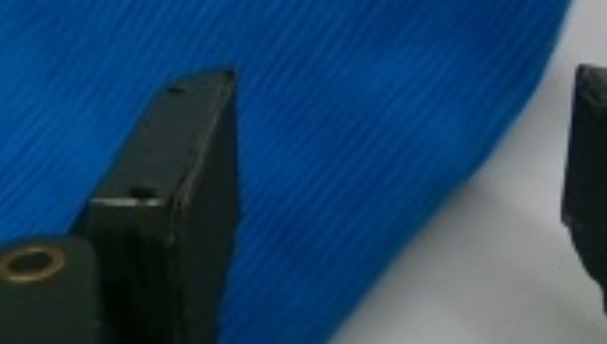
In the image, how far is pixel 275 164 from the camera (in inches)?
5.32

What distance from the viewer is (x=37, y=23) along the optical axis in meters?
0.16

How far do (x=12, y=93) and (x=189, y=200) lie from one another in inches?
3.54

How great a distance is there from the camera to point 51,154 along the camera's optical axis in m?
0.14

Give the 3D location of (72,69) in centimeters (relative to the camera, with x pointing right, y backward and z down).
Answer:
(-4.5, -15.2, -2.0)

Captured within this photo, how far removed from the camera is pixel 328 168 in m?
0.14

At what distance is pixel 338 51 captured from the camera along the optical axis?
0.475 ft

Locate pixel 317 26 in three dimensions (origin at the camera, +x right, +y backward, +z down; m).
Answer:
(0.003, -0.146, -0.028)

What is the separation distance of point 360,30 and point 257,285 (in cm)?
5.2

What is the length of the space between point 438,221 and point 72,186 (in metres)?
0.06

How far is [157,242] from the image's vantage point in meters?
0.07

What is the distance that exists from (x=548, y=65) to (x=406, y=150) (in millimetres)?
34

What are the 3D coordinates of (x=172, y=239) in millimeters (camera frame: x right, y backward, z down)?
(-12, -71, 6)

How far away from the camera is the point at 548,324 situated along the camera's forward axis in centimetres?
12.7

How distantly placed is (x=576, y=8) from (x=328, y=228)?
6.7cm

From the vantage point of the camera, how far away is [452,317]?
130mm

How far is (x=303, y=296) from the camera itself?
0.13 meters

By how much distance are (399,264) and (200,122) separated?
0.06 m
